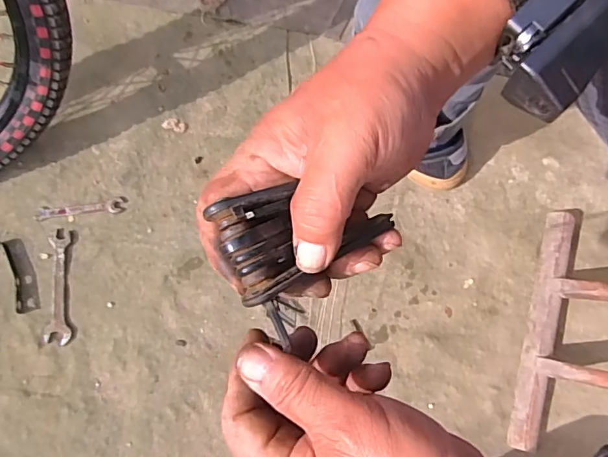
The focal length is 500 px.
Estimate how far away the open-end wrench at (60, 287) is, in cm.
66.0
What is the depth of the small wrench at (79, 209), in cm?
69.2
